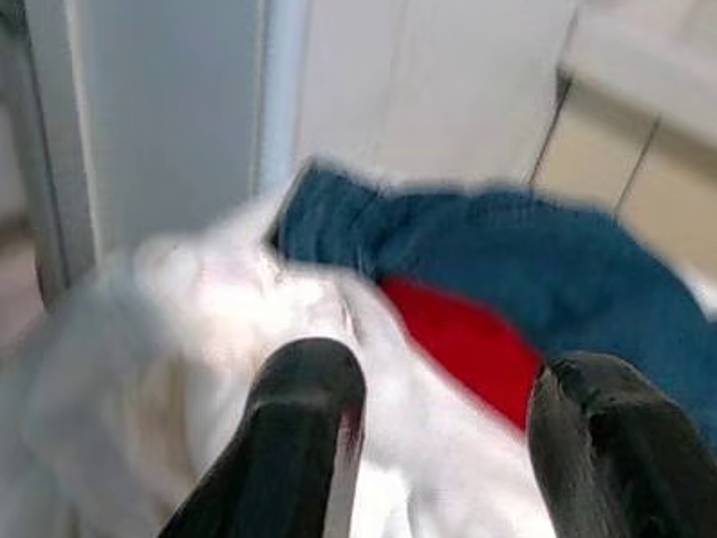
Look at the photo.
(1) is there a red garment here
True or false?
Solution: true
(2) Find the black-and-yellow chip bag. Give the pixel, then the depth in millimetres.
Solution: I'd need a view that shows the black-and-yellow chip bag, and this one doesn't.
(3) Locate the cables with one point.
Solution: I'd need a view that shows the cables, and this one doesn't.
